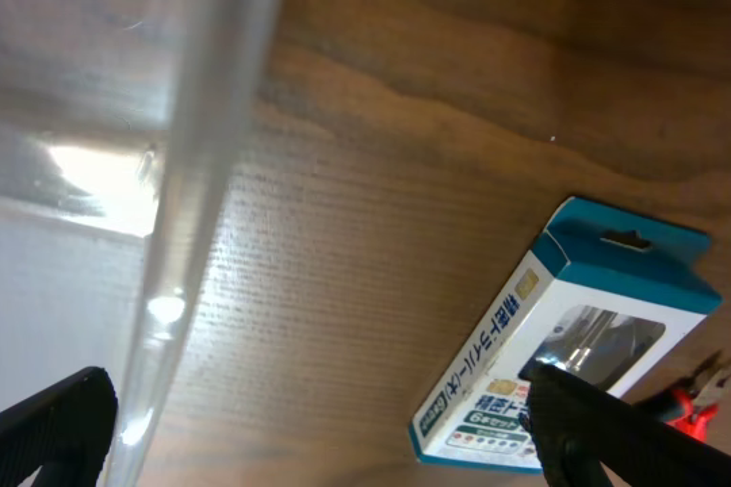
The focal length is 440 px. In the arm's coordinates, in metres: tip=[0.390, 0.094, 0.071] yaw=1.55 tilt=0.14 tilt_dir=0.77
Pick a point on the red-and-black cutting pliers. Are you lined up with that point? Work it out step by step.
Red-and-black cutting pliers: at (682, 406)
Going straight down, the gripper lands at: (291, 223)
Error right in the image ≈ 0.204 m
Error up in the image ≈ -0.114 m
Image right, in the arm's axes = (cos(yaw), sin(yaw)) = (cos(1.55), sin(1.55)) = (0.021, 1.000)
Image up, in the arm's axes = (-sin(yaw), cos(yaw)) = (-1.000, 0.021)
Move = error right × image right + error up × image up = 0.204 × (0.021, 1.000) + (-0.114) × (-1.000, 0.021) = (0.118, 0.202) m
Target = tip + move = (0.390, 0.094) + (0.118, 0.202) = (0.508, 0.296) m
Length of the move = √(0.118² + 0.202²) = 0.234 m
Lined up (within 0.02 m)? 0.234 ≥ 0.02, so no
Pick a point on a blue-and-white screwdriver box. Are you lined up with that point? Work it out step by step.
Blue-and-white screwdriver box: at (604, 298)
Going straight down, the gripper lands at: (291, 223)
Error right in the image ≈ 0.119 m
Error up in the image ≈ -0.026 m
Image right, in the arm's axes = (cos(yaw), sin(yaw)) = (cos(1.55), sin(1.55)) = (0.021, 1.000)
Image up, in the arm's axes = (-sin(yaw), cos(yaw)) = (-1.000, 0.021)
Move = error right × image right + error up × image up = 0.119 × (0.021, 1.000) + (-0.026) × (-1.000, 0.021) = (0.028, 0.118) m
Target = tip + move = (0.390, 0.094) + (0.028, 0.118) = (0.418, 0.212) m
Length of the move = √(0.028² + 0.118²) = 0.121 m
Lined up (within 0.02 m)? 0.121 ≥ 0.02, so no
